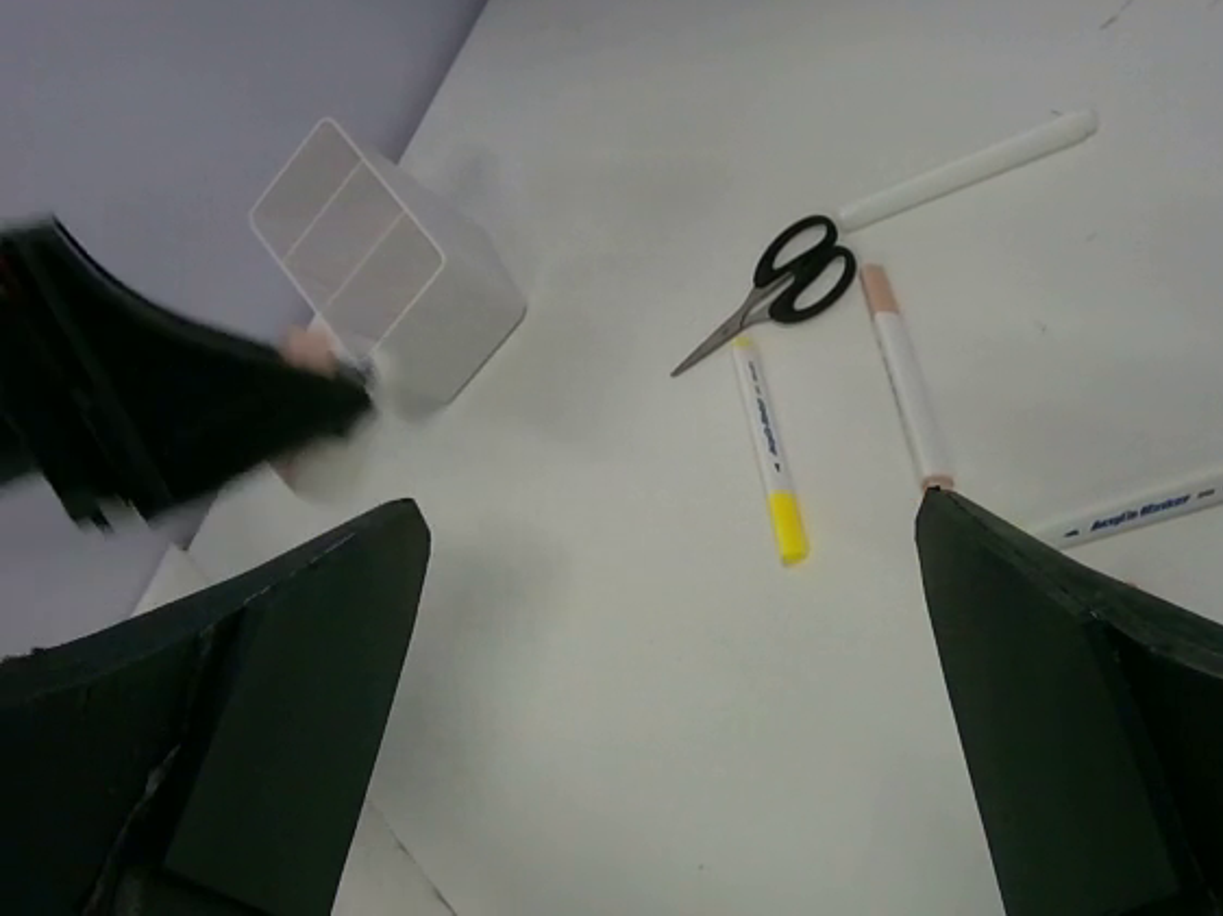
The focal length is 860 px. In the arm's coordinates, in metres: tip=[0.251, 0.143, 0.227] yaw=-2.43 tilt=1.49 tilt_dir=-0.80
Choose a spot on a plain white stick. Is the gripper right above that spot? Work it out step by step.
Plain white stick: pixel (1076, 127)
Where the gripper would land: (1046, 729)
Offset right in the picture ~ 0.072 m
Offset up in the picture ~ 0.234 m
Picture right, in the arm's axes = (cos(yaw), sin(yaw)) = (cos(-2.43), sin(-2.43)) = (-0.757, -0.653)
Picture up, in the arm's axes = (-sin(yaw), cos(yaw)) = (0.653, -0.757)
Move = offset right * picture right + offset up * picture up = 0.072 * (-0.757, -0.653) + 0.234 * (0.653, -0.757) = (0.098, -0.224) m
Target = tip + move = (0.251, 0.143) + (0.098, -0.224) = (0.349, -0.081) m
Length of the move = sqrt(0.098**2 + (-0.224)**2) = 0.244 m
Lined up (within 0.02 m)? 0.244 >= 0.02, so no
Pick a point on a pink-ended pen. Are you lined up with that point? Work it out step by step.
Pink-ended pen: pixel (897, 351)
Where the gripper would land: (1046, 729)
Offset right in the picture ~ -0.024 m
Offset up in the picture ~ 0.158 m
Picture right, in the arm's axes = (cos(yaw), sin(yaw)) = (cos(-2.43), sin(-2.43)) = (-0.757, -0.653)
Picture up, in the arm's axes = (-sin(yaw), cos(yaw)) = (0.653, -0.757)
Move = offset right * picture right + offset up * picture up = -0.024 * (-0.757, -0.653) + 0.158 * (0.653, -0.757) = (0.121, -0.104) m
Target = tip + move = (0.251, 0.143) + (0.121, -0.104) = (0.372, 0.039) m
Length of the move = sqrt(0.121**2 + (-0.104)**2) = 0.160 m
Lined up (within 0.02 m)? 0.160 >= 0.02, so no
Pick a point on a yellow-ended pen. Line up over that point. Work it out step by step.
Yellow-ended pen: pixel (791, 536)
Where the gripper would land: (1046, 729)
Offset right in the picture ~ -0.088 m
Offset up in the picture ~ 0.091 m
Picture right, in the arm's axes = (cos(yaw), sin(yaw)) = (cos(-2.43), sin(-2.43)) = (-0.757, -0.653)
Picture up, in the arm's axes = (-sin(yaw), cos(yaw)) = (0.653, -0.757)
Move = offset right * picture right + offset up * picture up = -0.088 * (-0.757, -0.653) + 0.091 * (0.653, -0.757) = (0.126, -0.011) m
Target = tip + move = (0.251, 0.143) + (0.126, -0.011) = (0.377, 0.132) m
Length of the move = sqrt(0.126**2 + (-0.011)**2) = 0.126 m
Already lined up (within 0.02 m)? 0.126 >= 0.02, so no
